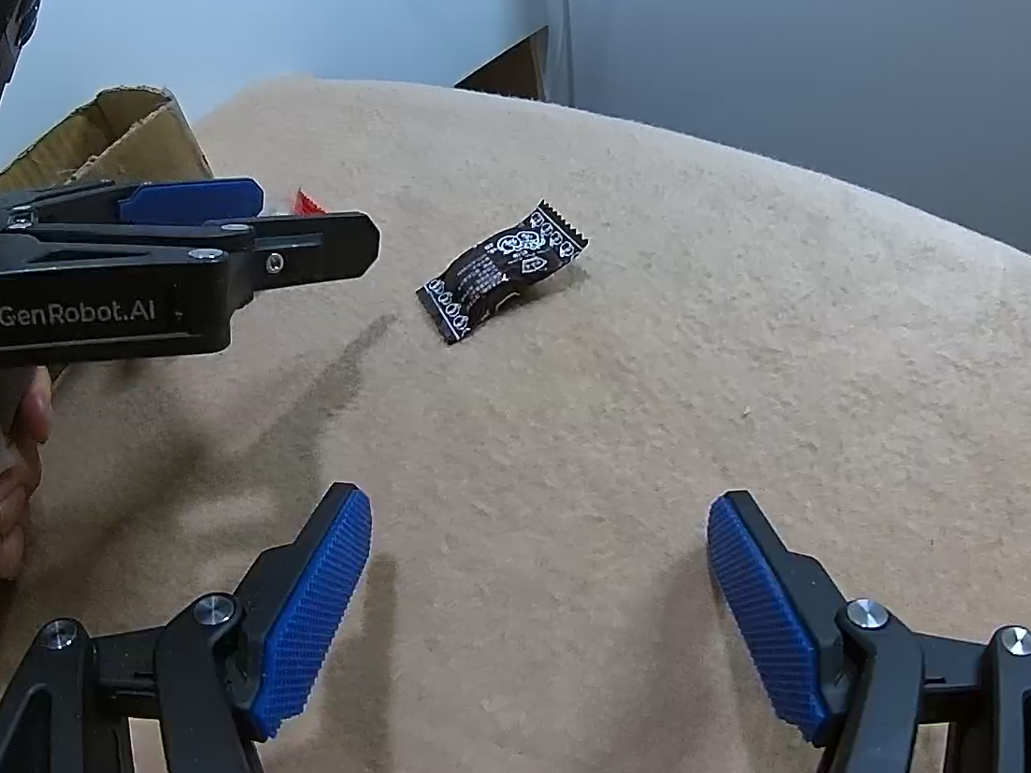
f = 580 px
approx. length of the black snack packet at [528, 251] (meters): 0.05
